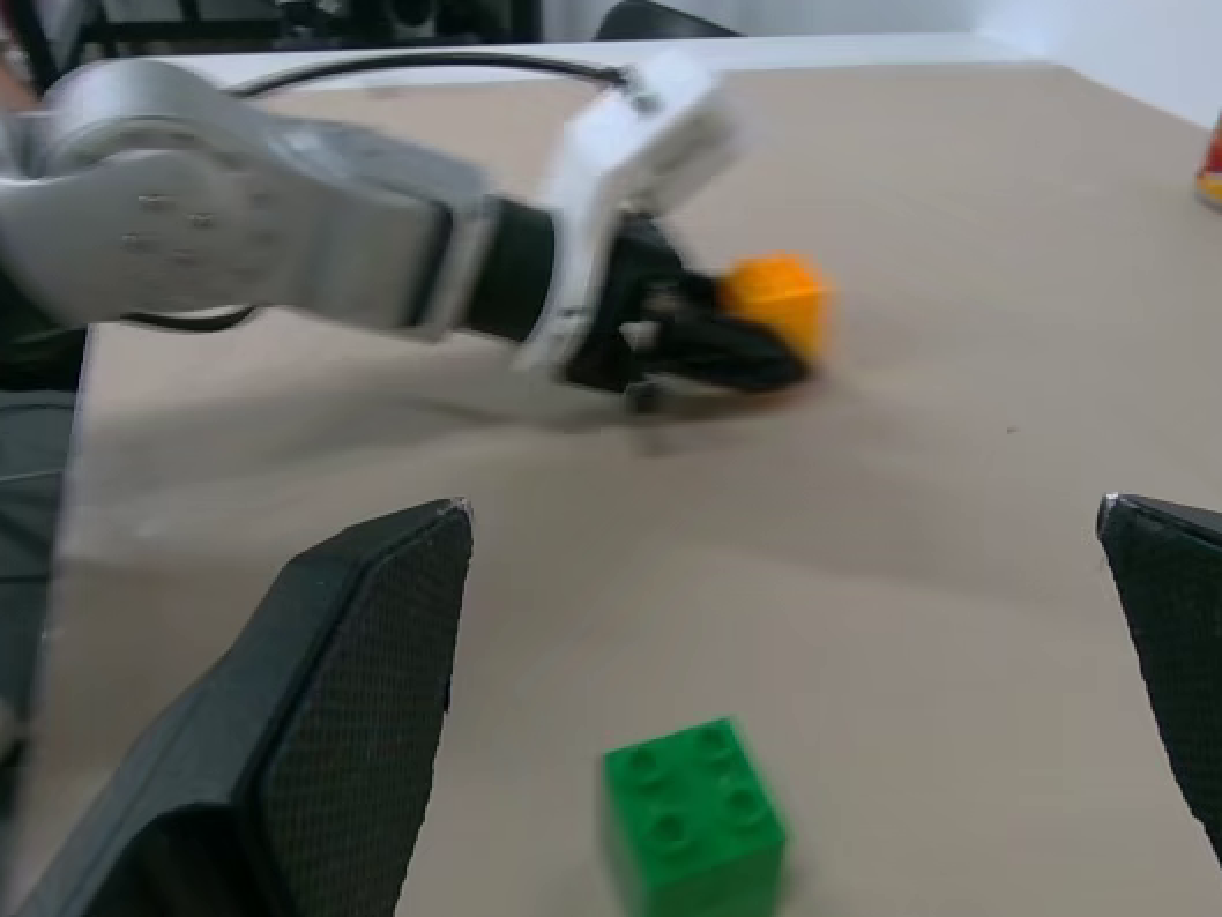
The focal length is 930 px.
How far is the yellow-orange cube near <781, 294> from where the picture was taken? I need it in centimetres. Somewhere near 35.1cm.
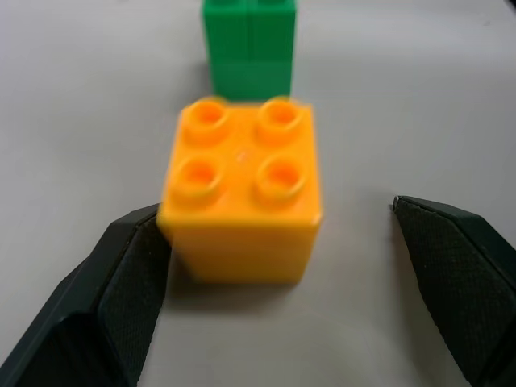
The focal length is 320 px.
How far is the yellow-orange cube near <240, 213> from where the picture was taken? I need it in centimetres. Somewhere near 6.5cm.
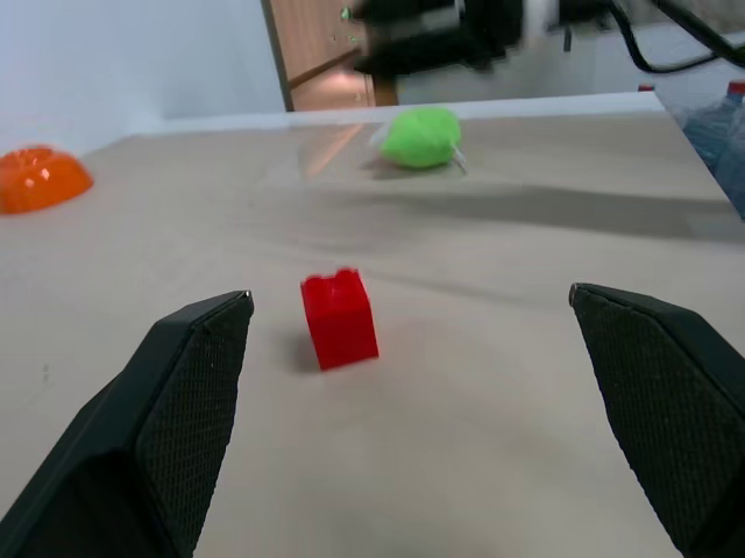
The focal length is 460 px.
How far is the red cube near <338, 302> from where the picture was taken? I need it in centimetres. Somewhere near 21.8cm.
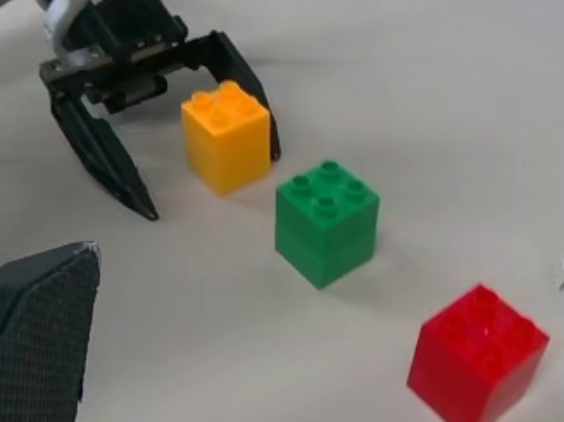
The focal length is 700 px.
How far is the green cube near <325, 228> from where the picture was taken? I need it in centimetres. Somewhere near 26.0cm.
